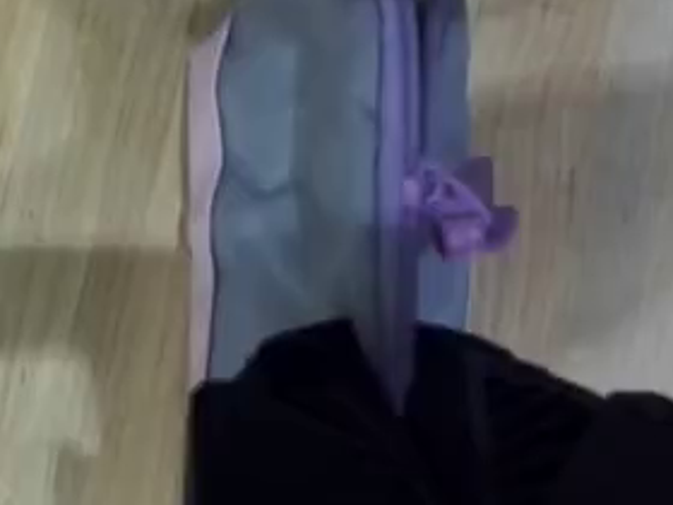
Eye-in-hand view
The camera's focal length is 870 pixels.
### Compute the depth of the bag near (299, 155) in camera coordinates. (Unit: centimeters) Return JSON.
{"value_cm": 20.0}

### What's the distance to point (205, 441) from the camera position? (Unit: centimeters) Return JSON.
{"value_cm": 14.8}

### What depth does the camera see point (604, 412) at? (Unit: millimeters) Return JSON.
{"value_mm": 167}

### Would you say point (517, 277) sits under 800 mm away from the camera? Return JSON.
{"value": true}

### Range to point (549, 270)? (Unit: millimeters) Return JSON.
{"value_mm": 308}

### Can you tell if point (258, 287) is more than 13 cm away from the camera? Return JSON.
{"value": true}

